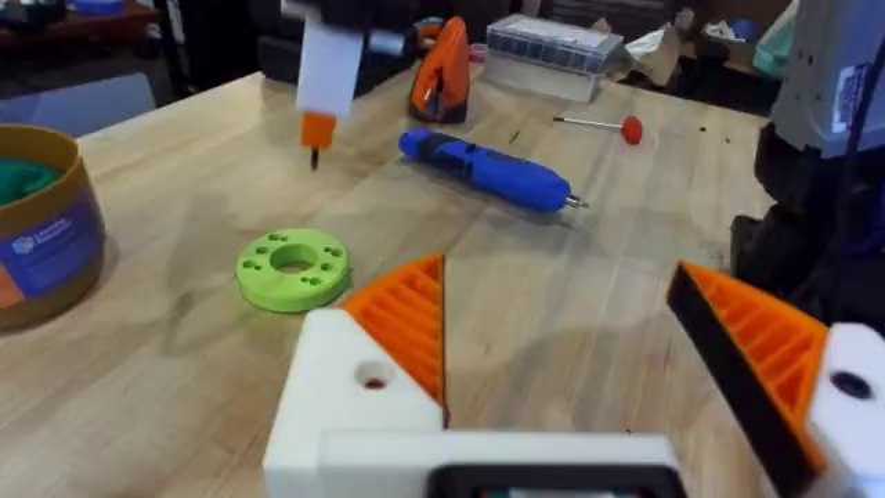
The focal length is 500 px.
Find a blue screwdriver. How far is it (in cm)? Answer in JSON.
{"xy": [495, 172], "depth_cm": 52.9}
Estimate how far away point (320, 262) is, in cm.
40.7
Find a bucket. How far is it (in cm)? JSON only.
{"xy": [50, 222], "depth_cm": 32.7}
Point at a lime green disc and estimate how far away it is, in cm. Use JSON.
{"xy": [293, 264], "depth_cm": 43.1}
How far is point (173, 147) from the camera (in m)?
0.575
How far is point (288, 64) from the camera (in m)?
0.736
